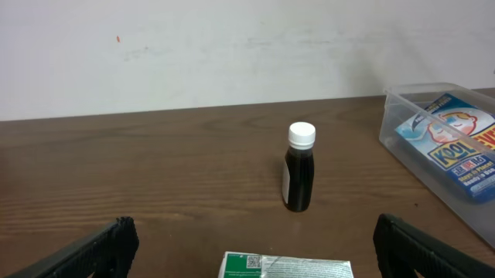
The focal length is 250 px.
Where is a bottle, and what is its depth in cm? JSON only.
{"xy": [299, 163], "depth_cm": 28.9}
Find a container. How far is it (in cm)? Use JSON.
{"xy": [475, 216], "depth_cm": 28.1}
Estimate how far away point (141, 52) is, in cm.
53.3
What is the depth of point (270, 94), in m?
0.612
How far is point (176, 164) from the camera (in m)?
0.414
